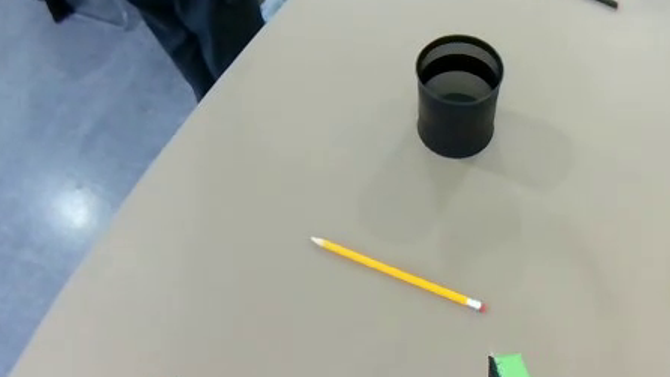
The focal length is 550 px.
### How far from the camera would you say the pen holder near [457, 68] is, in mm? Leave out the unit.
530

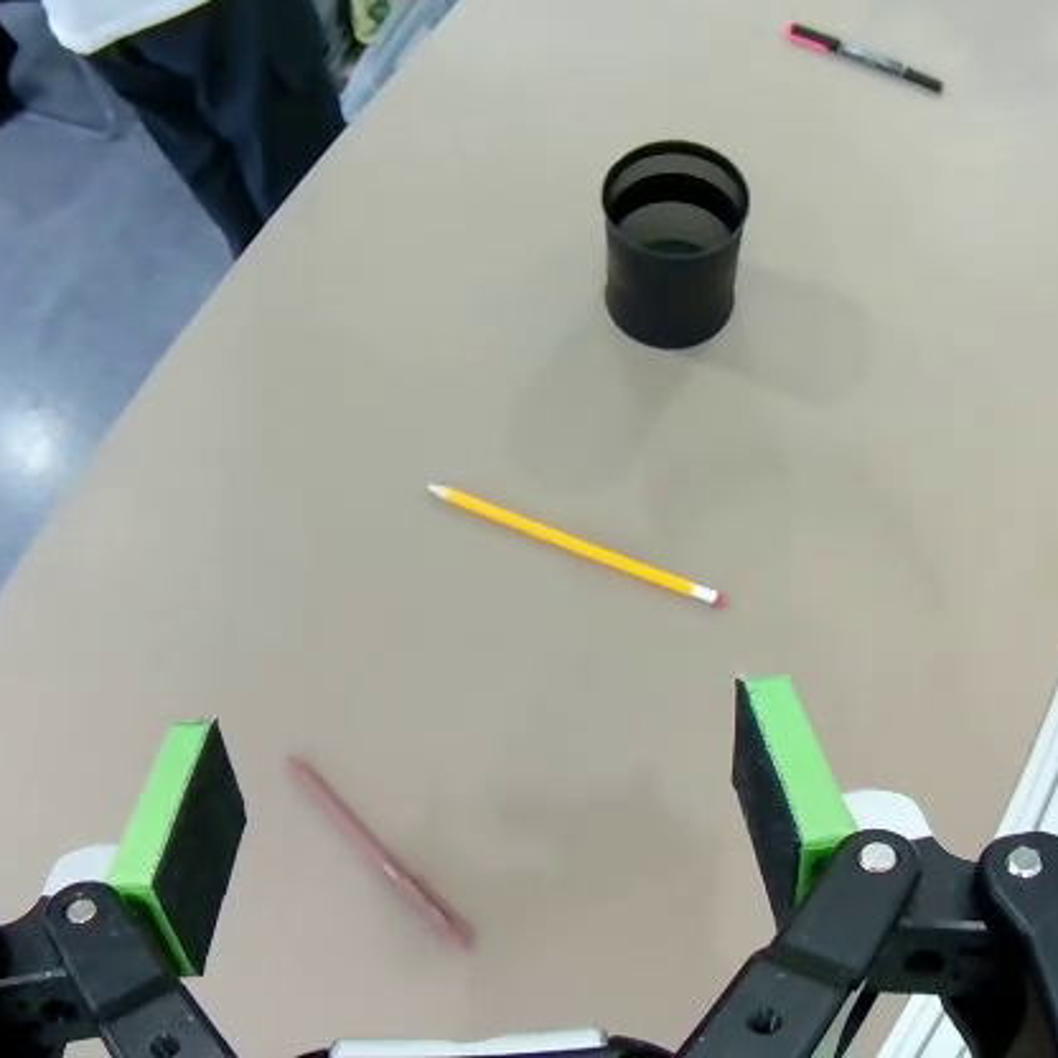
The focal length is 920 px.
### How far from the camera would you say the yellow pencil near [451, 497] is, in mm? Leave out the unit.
544

